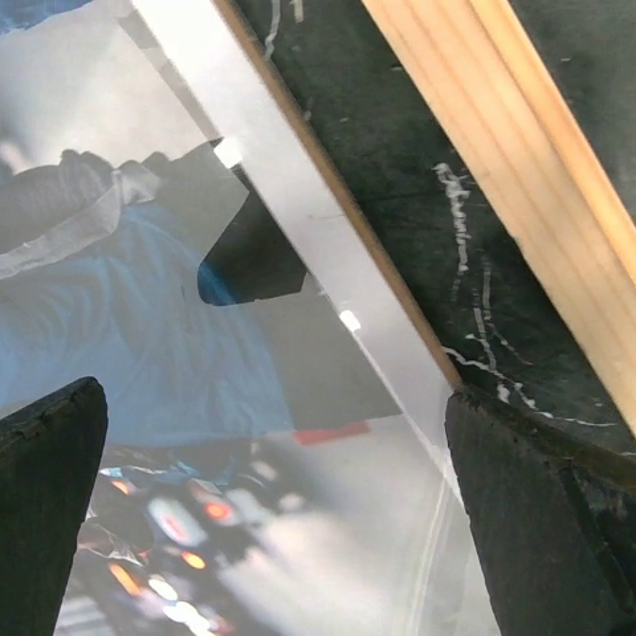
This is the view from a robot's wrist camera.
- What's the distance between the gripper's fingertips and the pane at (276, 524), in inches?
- 2.9 in
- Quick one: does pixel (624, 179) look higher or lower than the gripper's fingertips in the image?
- higher
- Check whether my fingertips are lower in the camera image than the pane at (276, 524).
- no
